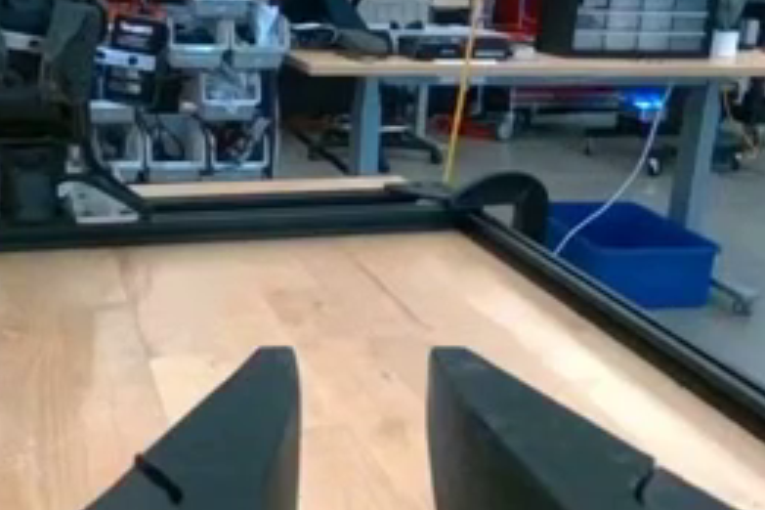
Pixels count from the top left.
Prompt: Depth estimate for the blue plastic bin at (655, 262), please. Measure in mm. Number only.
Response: 2757

